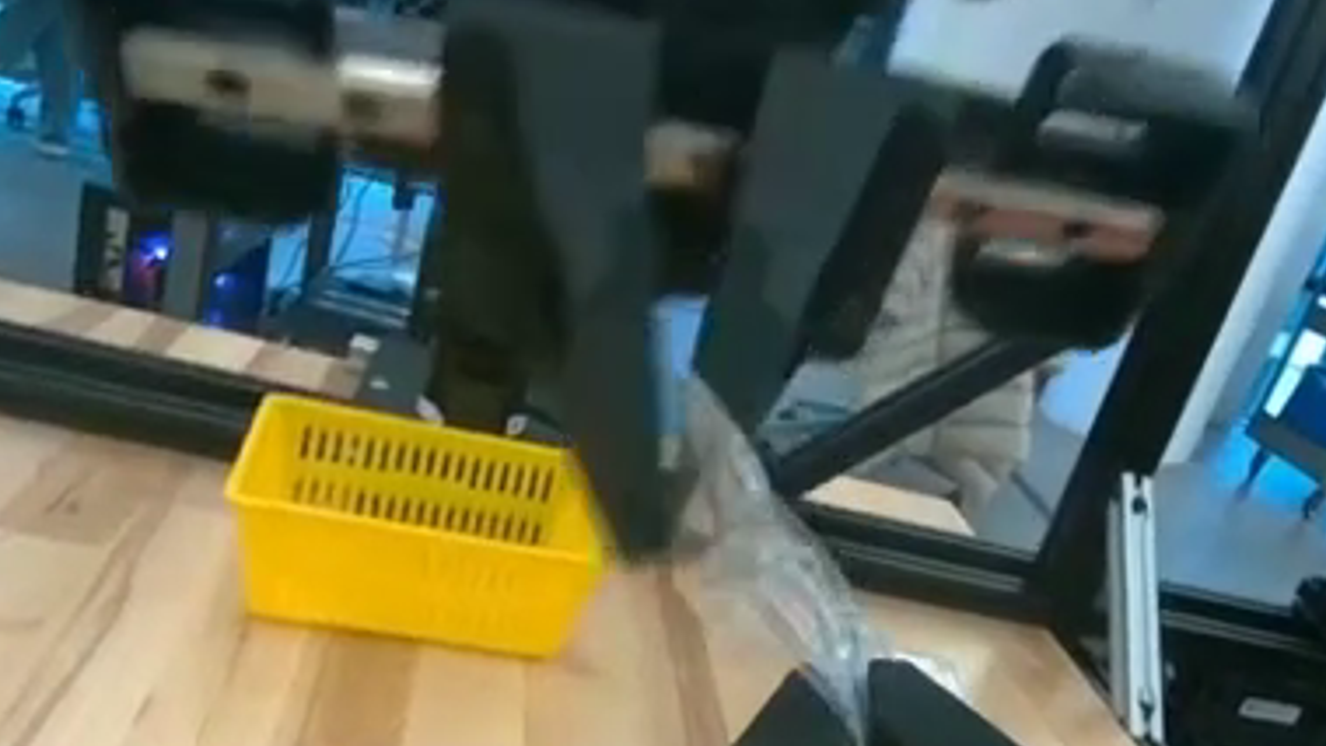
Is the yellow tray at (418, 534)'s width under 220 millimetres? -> Yes
